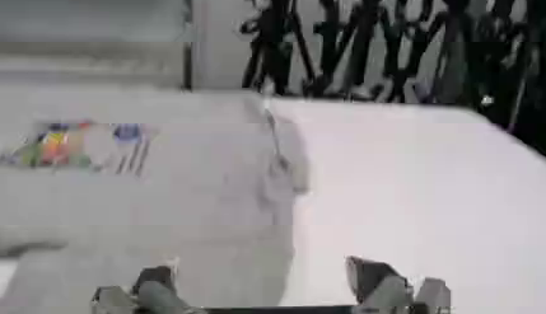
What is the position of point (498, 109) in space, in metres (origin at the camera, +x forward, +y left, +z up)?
(1.341, -0.699, 0.145)

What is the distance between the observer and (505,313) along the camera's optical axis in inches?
12.62

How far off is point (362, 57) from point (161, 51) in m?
0.57

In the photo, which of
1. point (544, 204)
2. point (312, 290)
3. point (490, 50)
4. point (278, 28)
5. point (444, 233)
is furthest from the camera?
point (490, 50)

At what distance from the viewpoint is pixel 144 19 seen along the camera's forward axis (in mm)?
1335

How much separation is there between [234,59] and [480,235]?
124.6 centimetres

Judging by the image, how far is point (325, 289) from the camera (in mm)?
327

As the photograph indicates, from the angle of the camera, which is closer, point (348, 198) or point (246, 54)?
point (348, 198)

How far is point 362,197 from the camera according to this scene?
454 mm

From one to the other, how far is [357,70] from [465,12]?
0.35 m

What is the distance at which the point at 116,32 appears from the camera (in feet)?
4.37

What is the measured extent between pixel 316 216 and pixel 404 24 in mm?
1077

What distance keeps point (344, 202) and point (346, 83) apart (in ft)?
2.89

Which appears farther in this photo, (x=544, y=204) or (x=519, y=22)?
(x=519, y=22)

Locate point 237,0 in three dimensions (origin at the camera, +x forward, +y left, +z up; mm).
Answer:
(1452, 122, 527)

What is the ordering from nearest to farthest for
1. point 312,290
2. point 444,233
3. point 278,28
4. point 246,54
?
1. point 312,290
2. point 444,233
3. point 278,28
4. point 246,54

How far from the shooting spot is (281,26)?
3.656ft

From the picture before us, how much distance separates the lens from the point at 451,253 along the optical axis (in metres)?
0.38

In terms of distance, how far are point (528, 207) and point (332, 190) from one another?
21.3 cm

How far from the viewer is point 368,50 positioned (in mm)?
1287

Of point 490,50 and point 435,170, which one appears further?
point 490,50

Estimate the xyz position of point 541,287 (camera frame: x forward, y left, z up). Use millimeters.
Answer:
(349, -223, -109)

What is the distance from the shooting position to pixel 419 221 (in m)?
0.42
